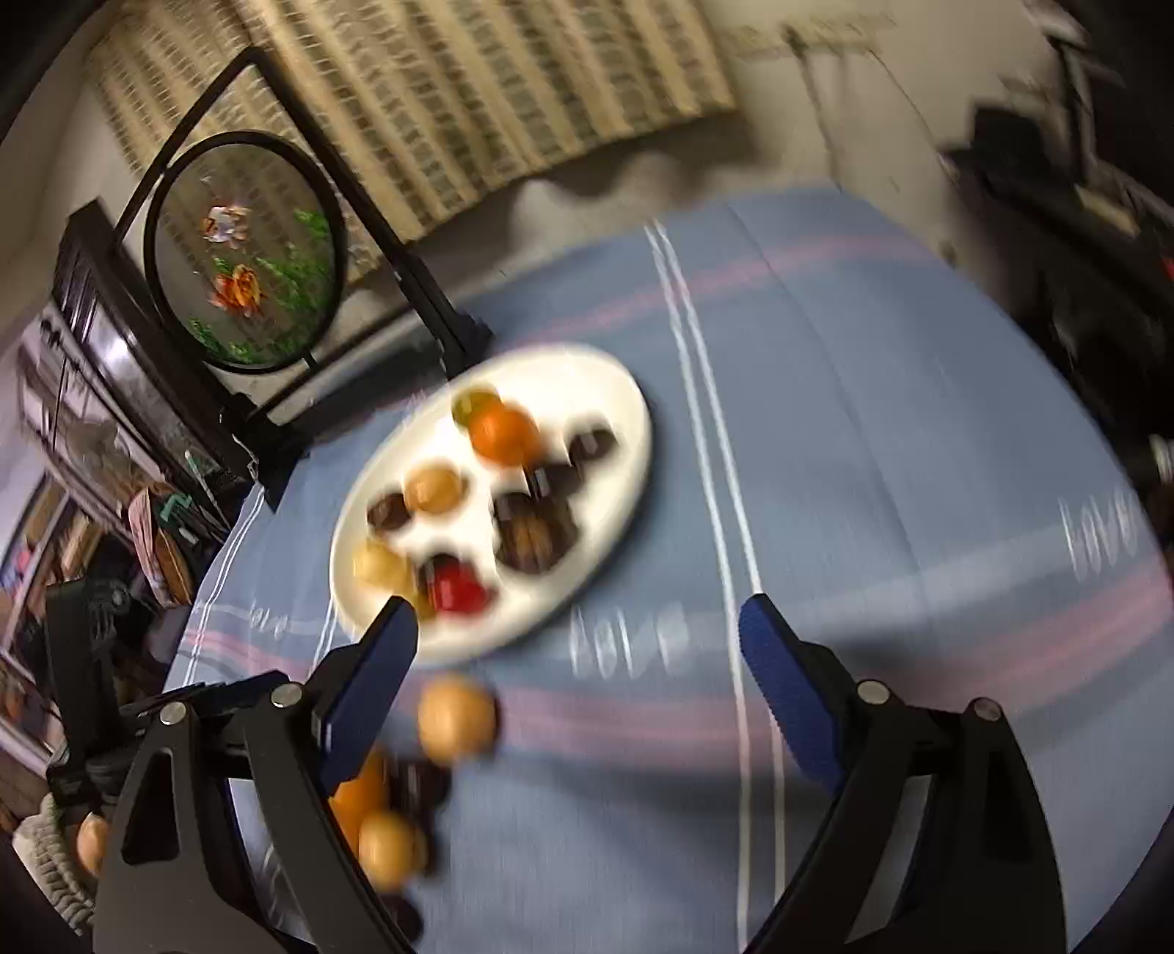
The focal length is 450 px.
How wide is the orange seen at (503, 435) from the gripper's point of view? 4.8 cm
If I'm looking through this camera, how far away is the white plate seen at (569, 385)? 33.5 cm
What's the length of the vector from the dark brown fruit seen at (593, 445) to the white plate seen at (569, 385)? 8.5 cm
